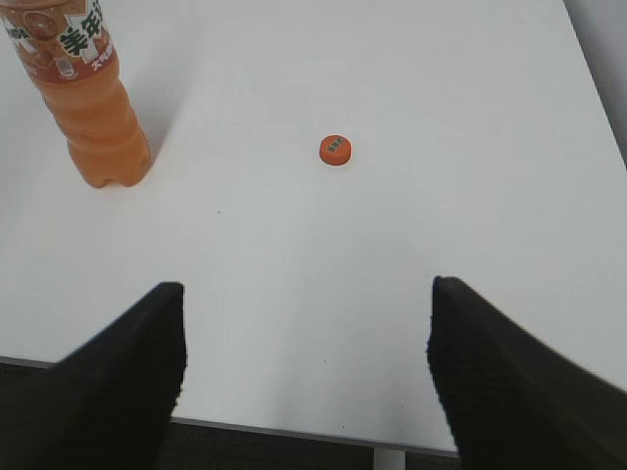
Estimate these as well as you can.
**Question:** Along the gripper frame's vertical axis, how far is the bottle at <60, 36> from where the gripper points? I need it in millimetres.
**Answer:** Up 50 millimetres.

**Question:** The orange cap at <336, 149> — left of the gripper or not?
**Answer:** No.

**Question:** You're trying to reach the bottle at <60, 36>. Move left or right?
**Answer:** Left.

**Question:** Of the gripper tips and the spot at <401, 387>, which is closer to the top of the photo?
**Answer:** The gripper tips.

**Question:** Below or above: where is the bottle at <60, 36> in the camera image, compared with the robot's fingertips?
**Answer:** Above.

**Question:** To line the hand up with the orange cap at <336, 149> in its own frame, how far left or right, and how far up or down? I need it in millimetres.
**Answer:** Right 29 millimetres, down 52 millimetres.

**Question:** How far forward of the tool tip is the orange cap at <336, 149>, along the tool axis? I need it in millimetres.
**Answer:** About 324 millimetres.

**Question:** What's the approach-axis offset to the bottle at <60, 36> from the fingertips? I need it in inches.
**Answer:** About 9.1 inches.

